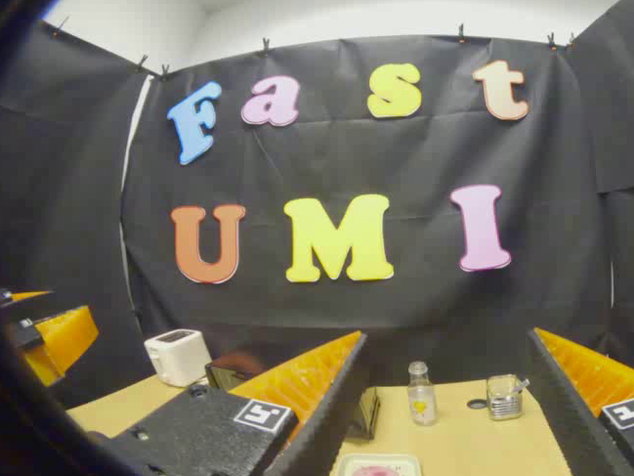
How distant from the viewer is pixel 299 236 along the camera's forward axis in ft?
3.48

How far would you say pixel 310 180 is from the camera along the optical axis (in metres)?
1.07

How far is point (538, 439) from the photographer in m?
0.40

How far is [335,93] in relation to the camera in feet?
3.51

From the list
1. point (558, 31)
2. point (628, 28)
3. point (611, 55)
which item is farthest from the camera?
point (558, 31)

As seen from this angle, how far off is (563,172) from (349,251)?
2.648ft

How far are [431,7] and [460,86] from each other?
835 millimetres

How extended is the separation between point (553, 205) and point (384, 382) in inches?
35.46

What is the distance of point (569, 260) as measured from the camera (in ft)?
2.58

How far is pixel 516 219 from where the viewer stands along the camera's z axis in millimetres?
851

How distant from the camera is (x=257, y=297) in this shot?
1065 mm

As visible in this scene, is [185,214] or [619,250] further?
[185,214]

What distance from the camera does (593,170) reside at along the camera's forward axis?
758mm

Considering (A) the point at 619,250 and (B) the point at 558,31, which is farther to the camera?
(B) the point at 558,31

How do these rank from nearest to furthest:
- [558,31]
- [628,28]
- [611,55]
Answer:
[628,28] → [611,55] → [558,31]

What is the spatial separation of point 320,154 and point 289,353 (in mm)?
761

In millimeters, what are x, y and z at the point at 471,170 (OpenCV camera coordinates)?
(499, -254, 921)

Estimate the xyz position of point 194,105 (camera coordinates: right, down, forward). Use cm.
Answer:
(-56.6, -57.3, 113.5)

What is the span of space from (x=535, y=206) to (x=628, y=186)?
339mm

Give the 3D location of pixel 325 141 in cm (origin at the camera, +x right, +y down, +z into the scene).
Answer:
(1.5, -37.9, 106.8)

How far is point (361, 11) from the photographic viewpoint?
135.1 centimetres

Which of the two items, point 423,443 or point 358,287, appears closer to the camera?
point 423,443

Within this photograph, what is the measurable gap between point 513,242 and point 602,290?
0.40 metres
